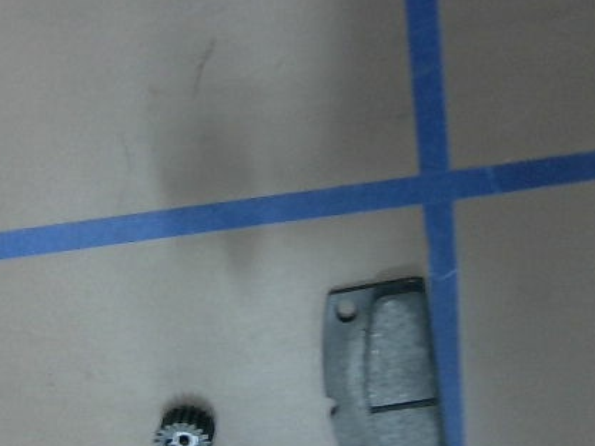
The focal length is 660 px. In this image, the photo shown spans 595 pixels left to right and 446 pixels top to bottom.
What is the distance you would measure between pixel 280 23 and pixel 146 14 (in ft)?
0.14

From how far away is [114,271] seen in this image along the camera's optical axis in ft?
0.77

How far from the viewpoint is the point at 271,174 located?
0.729 feet

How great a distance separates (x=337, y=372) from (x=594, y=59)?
136 millimetres

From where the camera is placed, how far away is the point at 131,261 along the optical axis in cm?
23.3

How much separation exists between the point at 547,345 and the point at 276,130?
125mm

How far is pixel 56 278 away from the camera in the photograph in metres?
0.23

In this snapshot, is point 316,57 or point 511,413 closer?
point 316,57

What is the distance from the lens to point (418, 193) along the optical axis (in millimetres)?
223

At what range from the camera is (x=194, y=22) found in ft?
0.68

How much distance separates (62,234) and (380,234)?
0.11 metres

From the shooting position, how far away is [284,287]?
0.23 m

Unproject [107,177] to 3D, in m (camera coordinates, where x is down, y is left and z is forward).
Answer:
(-0.015, 0.064, 0.224)

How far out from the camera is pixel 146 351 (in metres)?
0.24

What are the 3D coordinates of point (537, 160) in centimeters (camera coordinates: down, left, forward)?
(-2.1, -7.9, 21.9)

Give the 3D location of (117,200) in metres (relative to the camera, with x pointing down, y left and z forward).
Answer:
(-0.008, 0.061, 0.226)

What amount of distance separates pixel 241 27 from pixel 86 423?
0.16 m

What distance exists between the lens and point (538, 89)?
8.34 inches

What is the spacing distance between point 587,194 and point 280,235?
0.341ft

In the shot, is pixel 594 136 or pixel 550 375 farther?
pixel 550 375
